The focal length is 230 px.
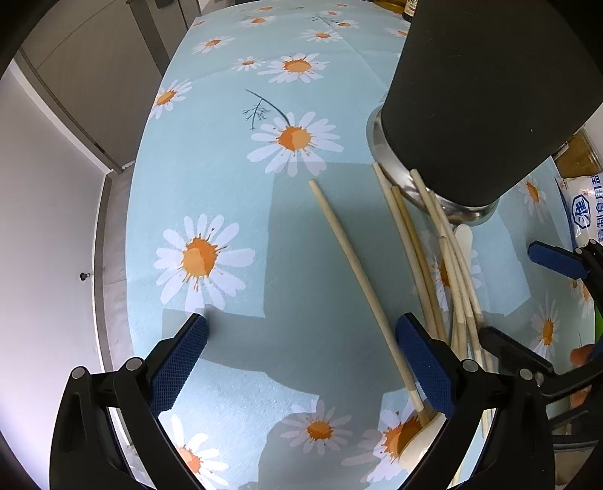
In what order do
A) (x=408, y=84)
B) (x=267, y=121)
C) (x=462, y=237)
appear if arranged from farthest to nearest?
(x=267, y=121), (x=462, y=237), (x=408, y=84)

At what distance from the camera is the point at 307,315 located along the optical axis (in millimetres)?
114

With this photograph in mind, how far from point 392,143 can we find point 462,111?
59 millimetres

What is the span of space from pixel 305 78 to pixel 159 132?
13.6cm

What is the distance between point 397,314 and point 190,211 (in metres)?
0.13

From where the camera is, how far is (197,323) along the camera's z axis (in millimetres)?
98

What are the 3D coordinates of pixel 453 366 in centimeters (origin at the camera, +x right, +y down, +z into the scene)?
(5.6, 4.2, 6.5)

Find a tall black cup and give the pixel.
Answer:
(482,94)

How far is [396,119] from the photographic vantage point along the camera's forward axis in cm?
11.2

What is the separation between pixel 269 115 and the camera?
150 millimetres

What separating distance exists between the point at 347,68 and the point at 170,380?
265 millimetres

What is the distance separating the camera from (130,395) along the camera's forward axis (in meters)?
0.05

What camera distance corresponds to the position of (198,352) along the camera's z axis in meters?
0.10

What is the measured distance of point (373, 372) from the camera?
10.5 cm

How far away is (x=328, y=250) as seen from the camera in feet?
0.40

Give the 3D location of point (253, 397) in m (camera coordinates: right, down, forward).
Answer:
(-0.026, 0.075, 0.102)

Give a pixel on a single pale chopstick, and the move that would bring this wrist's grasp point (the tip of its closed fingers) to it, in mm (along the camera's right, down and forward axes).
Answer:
(362, 279), offset (31, -21, -13)

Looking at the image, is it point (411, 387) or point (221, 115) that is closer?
point (411, 387)

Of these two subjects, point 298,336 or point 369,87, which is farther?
point 369,87

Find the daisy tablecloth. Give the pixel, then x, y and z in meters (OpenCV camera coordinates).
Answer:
[225,169], at (-0.050, -0.053, 0.137)

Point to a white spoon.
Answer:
(414, 444)
